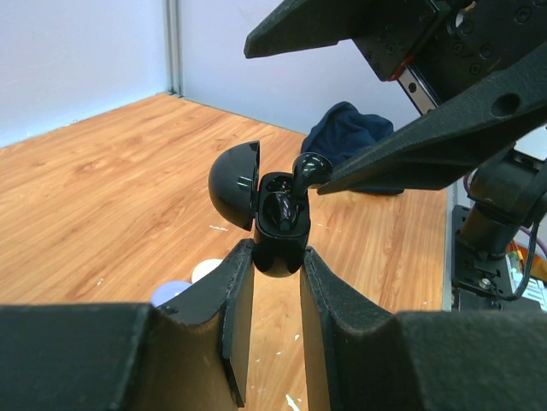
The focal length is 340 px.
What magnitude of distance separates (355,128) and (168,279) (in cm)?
41.6

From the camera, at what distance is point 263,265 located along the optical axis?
0.399 feet

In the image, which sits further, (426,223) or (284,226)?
(426,223)

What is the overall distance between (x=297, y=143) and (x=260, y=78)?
0.773 ft

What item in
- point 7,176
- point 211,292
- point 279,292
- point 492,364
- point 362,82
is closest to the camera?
point 492,364

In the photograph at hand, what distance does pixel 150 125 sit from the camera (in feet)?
2.259

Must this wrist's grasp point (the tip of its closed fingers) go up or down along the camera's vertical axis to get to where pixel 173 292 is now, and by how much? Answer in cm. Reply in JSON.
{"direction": "down", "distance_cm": 6.5}

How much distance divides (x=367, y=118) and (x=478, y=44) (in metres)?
0.475

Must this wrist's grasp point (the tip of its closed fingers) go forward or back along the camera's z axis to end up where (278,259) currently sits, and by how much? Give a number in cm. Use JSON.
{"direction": "back", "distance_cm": 3.2}

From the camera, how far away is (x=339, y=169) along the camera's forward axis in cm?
14.9

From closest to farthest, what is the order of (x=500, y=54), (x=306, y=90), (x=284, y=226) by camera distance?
(x=284, y=226) → (x=500, y=54) → (x=306, y=90)

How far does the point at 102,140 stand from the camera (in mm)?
611

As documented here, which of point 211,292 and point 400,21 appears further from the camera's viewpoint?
point 400,21

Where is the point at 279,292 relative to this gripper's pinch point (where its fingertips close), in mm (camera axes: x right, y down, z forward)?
(1, 76, 227)

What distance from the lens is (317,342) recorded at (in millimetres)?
79

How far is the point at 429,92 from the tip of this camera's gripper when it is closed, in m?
0.128

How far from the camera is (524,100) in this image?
12.1 centimetres

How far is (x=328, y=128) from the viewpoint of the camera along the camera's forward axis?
2.041 feet

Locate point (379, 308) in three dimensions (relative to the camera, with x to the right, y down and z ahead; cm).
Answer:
(2.4, 2.4, 8.0)

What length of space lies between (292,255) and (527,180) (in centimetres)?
39.1

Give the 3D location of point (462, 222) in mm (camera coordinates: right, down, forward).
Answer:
(292, 22, 525)

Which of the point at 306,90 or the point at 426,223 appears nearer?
the point at 426,223

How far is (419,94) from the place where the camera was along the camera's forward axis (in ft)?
0.633

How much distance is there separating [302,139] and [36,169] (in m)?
0.488

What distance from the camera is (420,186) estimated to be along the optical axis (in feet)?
0.578

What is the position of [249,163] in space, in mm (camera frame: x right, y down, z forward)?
(-10, -16, 121)

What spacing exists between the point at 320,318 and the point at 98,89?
809 millimetres
